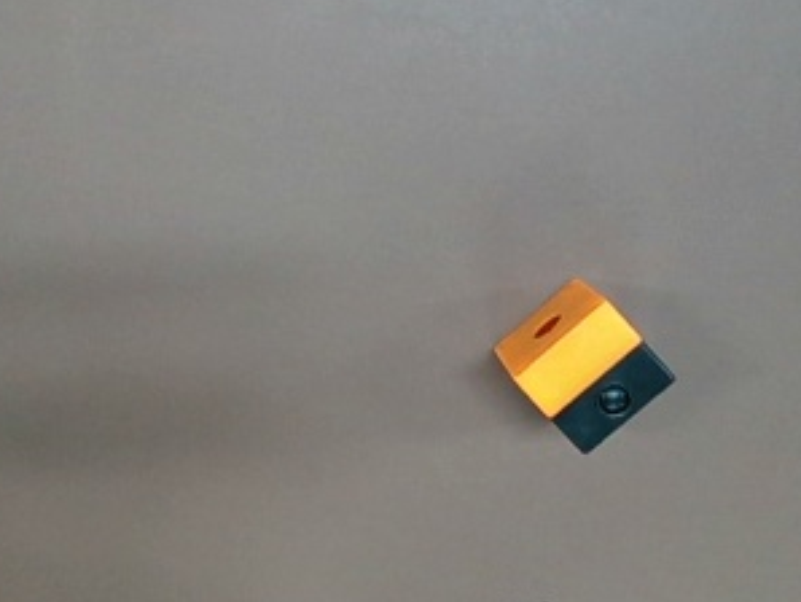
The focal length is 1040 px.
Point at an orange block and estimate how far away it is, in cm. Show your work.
Location: (573, 337)
Edge pixels: (519, 386), (611, 307)
Size in pixels = √((611 - 519)² + (386 - 307)²) = 121 px
Actual size ≈ 7.1 cm
Depth = focal length · actual size / size in pixels = 1040 · 7.1 / 121 = 61.0 cm
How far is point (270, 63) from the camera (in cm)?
66.4
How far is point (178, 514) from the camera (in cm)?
71.4
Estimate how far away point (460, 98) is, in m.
0.662
